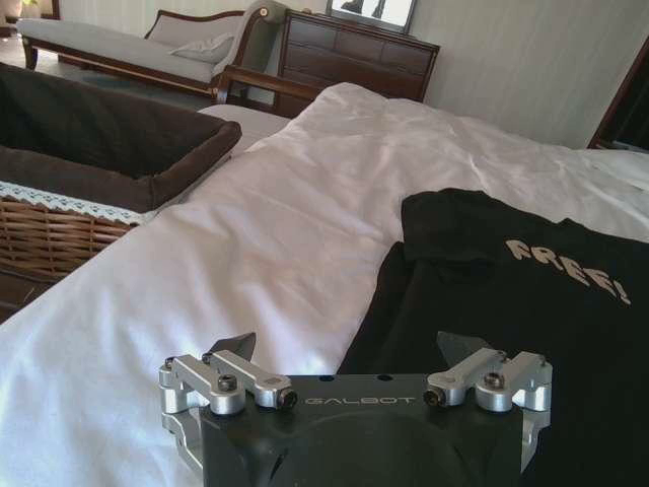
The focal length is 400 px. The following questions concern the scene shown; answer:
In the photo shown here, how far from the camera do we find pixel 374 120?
3.695ft

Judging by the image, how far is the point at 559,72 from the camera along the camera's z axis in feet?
10.337

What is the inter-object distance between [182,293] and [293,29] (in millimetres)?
3006

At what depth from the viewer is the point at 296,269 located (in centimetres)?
37.9

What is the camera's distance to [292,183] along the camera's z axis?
1.729 ft

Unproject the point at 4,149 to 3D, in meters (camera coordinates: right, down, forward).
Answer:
(-0.303, -0.094, 0.374)

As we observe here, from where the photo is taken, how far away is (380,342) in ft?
1.064

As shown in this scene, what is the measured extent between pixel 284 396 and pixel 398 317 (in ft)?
0.802

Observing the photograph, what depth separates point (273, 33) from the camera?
292.0 centimetres

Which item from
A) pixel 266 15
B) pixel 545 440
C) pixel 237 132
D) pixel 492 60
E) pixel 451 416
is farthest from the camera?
pixel 492 60

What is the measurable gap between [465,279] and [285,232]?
20.0cm

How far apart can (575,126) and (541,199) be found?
3.141 m

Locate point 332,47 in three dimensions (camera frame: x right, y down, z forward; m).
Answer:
(0.042, -1.457, 2.869)

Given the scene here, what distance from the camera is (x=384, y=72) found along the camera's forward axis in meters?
2.899

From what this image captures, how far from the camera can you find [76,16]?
3377 mm

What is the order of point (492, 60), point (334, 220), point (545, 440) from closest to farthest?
1. point (545, 440)
2. point (334, 220)
3. point (492, 60)

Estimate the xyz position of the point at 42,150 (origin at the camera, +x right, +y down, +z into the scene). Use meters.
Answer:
(-0.470, -0.163, 0.656)

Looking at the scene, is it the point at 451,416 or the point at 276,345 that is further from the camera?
the point at 276,345

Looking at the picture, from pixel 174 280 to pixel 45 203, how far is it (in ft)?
0.652

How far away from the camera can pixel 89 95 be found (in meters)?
0.628

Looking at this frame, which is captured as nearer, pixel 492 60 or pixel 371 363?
pixel 371 363

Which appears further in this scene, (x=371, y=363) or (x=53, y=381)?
(x=371, y=363)

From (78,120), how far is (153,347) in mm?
542
